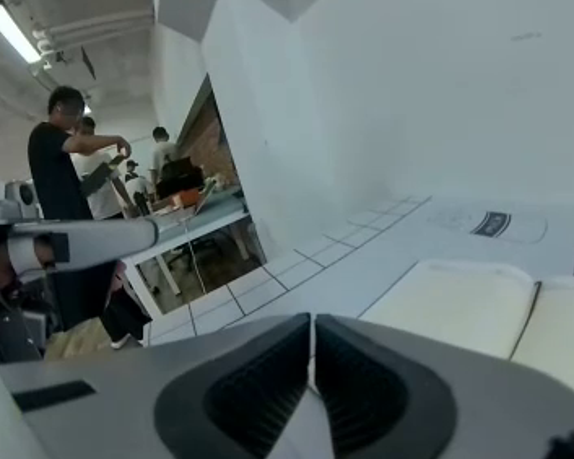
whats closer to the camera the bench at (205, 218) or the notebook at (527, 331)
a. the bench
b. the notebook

b

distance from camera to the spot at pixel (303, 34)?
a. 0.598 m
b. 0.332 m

a

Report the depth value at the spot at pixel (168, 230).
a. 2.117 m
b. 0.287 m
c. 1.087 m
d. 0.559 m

c

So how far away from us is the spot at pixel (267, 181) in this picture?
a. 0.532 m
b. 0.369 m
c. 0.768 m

c

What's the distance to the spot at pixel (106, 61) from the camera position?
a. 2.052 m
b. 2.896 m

b

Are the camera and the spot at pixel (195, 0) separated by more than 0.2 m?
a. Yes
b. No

a

